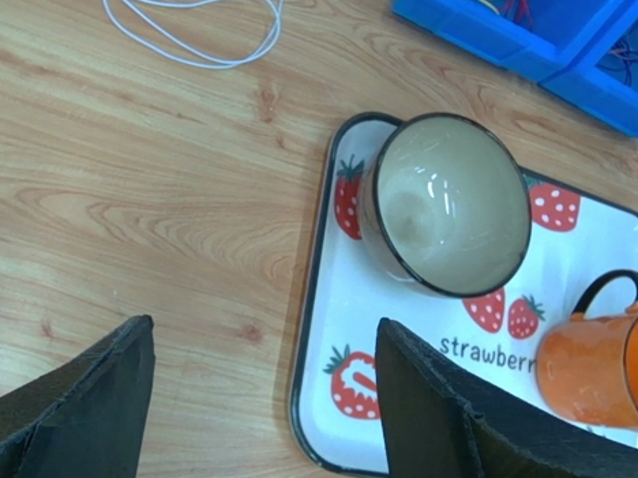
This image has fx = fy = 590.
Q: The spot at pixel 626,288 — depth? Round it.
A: Roughly 55 cm
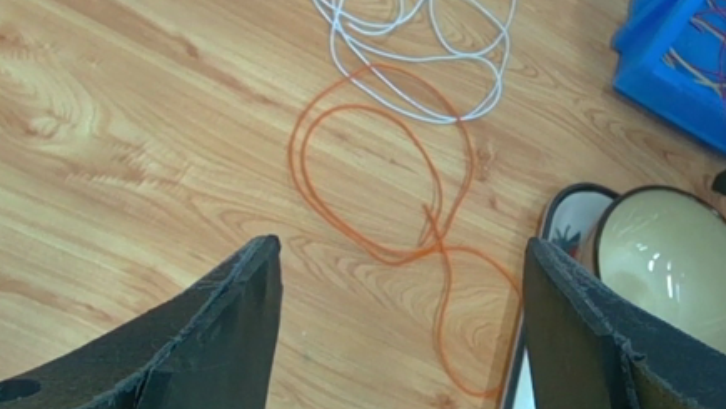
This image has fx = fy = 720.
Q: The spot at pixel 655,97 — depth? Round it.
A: Roughly 53 cm
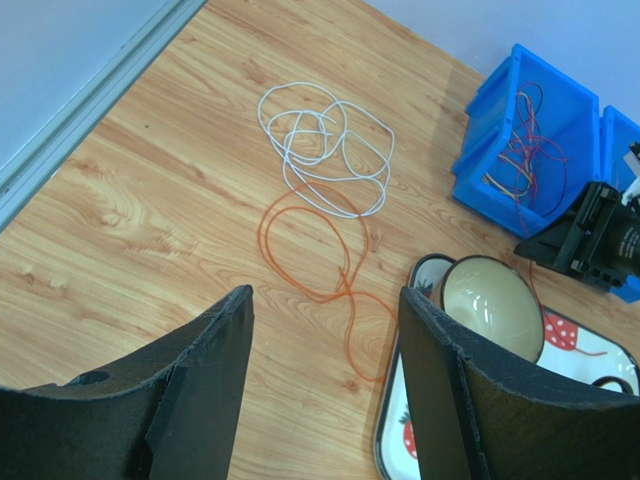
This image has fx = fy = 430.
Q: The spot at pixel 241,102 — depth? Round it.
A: Roughly 53 cm
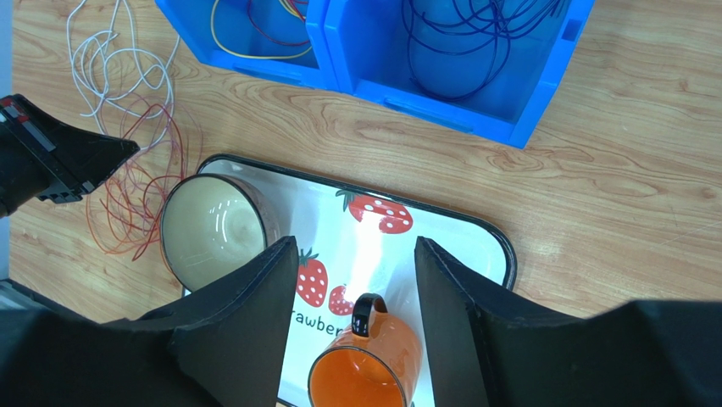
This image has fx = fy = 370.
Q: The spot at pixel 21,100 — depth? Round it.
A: Roughly 31 cm
